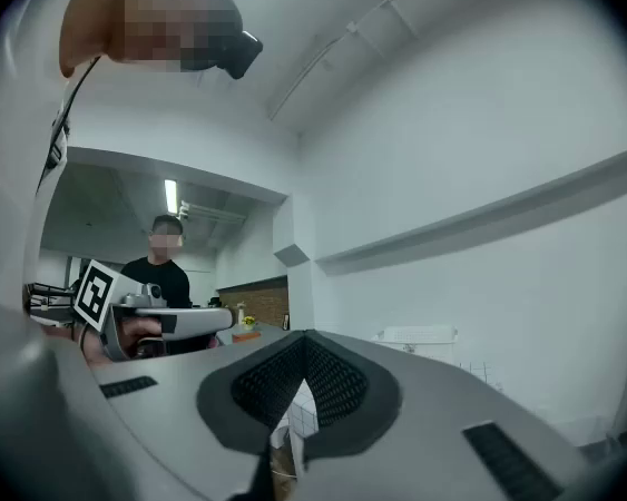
Seen from the camera, the basket at (418, 333) lies at a depth of 0.76 m.
The range from the camera to point (424, 331) is 0.75 m.
Point (296, 127) sits 1.86 m from the camera.
Looking through the camera, point (387, 119) is about 0.99 m away.
The distance between the lens and point (442, 248) is 0.84 m.
Of point (283, 116) and point (331, 203), the one in front from the camera's view is point (331, 203).
The z-distance from the camera to point (338, 253) is 1.28 m.
